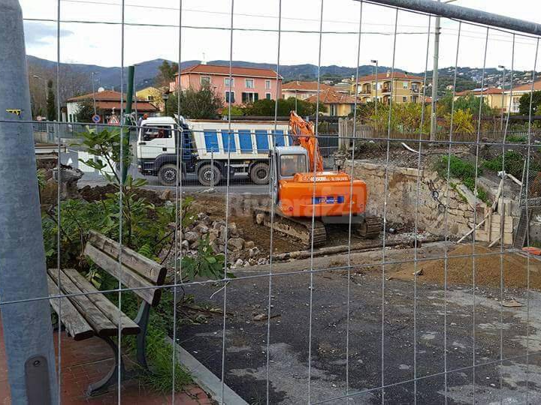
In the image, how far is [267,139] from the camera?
17917 millimetres

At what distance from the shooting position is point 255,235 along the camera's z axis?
45.2 feet

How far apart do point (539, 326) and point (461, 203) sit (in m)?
7.10

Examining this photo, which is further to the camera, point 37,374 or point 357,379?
point 357,379

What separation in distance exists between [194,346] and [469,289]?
509 centimetres

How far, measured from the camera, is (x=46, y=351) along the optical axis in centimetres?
212

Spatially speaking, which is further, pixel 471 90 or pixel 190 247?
pixel 190 247

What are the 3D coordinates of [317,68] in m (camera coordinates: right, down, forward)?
(0.20, -0.57, 2.39)

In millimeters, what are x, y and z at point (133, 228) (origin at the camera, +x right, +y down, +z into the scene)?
(-1342, 255, 5604)

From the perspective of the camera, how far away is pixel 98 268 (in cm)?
545

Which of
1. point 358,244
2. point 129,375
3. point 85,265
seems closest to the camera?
point 129,375

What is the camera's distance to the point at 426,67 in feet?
8.31

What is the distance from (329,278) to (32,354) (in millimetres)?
7372

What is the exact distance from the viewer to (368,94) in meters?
3.97

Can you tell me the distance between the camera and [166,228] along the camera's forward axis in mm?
6522

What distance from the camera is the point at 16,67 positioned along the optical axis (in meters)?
2.02

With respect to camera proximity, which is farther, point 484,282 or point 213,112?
point 213,112

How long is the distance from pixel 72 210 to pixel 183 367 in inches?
92.6

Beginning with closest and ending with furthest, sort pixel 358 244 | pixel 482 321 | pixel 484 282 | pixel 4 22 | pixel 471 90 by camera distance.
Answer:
1. pixel 4 22
2. pixel 471 90
3. pixel 482 321
4. pixel 484 282
5. pixel 358 244

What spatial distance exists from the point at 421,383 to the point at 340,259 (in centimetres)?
629

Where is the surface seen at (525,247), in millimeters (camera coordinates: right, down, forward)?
(5446, 955, 11663)

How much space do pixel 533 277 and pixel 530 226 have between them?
13.1ft

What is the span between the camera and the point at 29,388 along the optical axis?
207 cm
